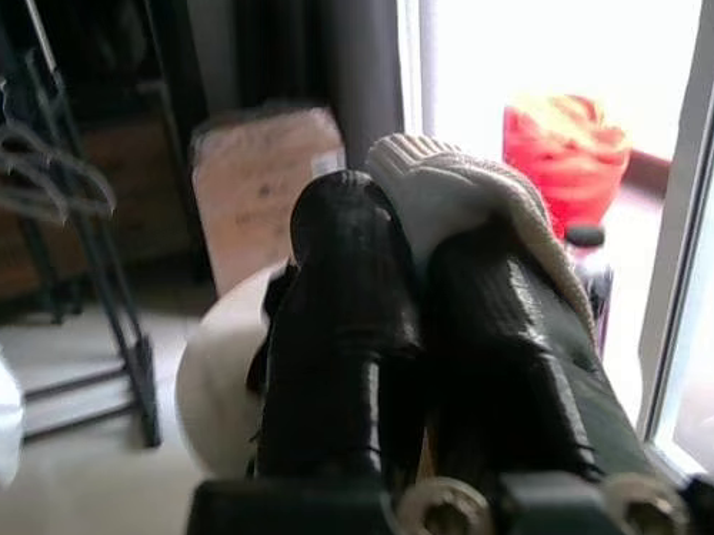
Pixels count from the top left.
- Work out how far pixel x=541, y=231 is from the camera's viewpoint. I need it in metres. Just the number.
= 0.074
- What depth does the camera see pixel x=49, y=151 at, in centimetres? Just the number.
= 84.1
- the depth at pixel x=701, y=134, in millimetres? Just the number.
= 699
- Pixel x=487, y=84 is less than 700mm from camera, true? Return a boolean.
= false
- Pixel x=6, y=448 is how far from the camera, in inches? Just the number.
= 42.8
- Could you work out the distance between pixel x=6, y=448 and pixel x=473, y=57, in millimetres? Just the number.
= 1162
